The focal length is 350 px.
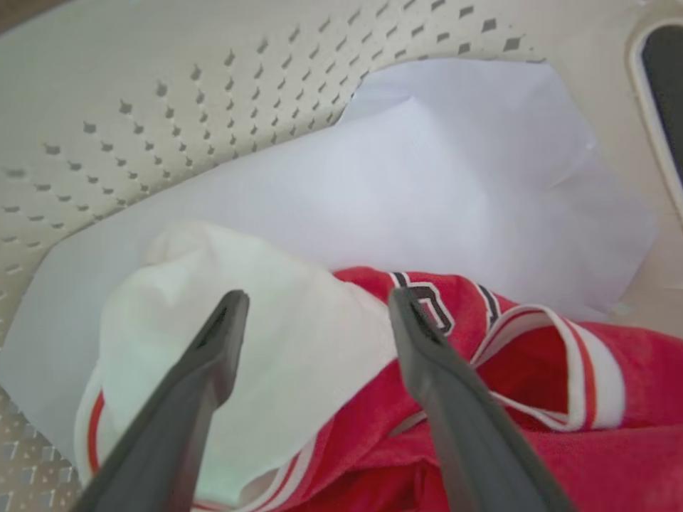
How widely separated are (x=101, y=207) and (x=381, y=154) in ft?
0.47

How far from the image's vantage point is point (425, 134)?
7.74 inches

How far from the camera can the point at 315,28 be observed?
0.14m

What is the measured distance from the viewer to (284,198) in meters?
0.18

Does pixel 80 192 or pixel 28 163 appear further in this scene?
pixel 80 192

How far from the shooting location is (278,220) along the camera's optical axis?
0.590 feet

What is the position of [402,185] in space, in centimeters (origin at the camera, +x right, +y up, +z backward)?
(3.4, 3.9, -19.8)

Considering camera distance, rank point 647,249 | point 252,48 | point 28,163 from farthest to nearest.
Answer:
point 647,249, point 252,48, point 28,163

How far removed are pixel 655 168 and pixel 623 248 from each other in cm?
3.8

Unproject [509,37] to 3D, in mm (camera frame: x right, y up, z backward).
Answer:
(73, 96, -157)

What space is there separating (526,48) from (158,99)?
15.6cm

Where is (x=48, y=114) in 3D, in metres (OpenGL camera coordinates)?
(-0.087, 0.043, -0.095)

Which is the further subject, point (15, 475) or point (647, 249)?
point (647, 249)

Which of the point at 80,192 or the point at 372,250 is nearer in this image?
the point at 80,192

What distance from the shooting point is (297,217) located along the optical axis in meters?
0.18

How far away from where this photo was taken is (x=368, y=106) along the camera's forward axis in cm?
20.0

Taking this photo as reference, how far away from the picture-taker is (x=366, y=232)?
19.4cm

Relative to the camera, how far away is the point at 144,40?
96mm

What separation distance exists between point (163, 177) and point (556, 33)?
7.29 inches

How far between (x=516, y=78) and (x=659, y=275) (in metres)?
0.11

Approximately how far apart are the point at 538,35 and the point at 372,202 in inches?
4.00

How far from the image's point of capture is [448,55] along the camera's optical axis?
17.5cm

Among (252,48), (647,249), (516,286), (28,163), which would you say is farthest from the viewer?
(516,286)
